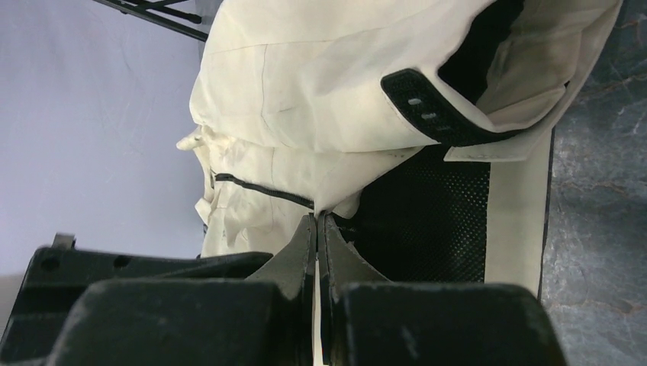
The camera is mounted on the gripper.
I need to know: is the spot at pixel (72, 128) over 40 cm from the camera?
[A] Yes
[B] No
A

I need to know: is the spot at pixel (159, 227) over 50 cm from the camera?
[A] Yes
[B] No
A

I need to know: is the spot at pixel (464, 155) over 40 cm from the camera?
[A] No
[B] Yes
A

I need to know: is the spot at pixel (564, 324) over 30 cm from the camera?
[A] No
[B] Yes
A

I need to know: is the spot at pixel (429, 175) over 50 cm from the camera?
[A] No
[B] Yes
A

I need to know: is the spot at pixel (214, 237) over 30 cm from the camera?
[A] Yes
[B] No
A

